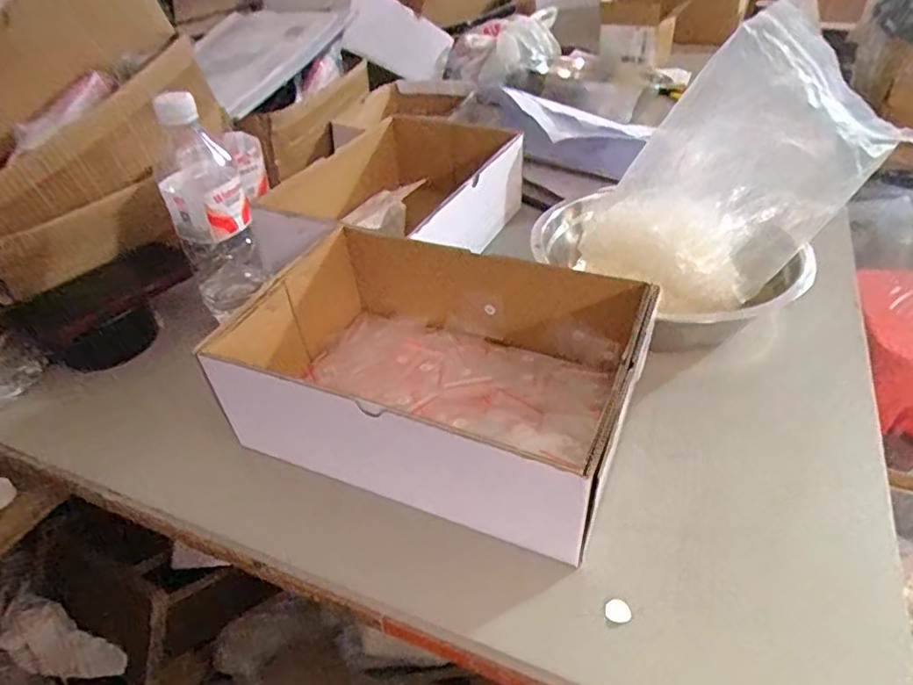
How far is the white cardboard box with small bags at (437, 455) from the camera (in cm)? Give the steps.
Edges: (202, 342), (609, 473)
True size ≈ 33.1 cm
Size in the image = √((609 − 202)² + (473 − 342)²) = 428 px
Focal length ≈ 580 px
Depth = focal length × true size / size in the image = 580 × 33.1 / 428 = 44.9 cm
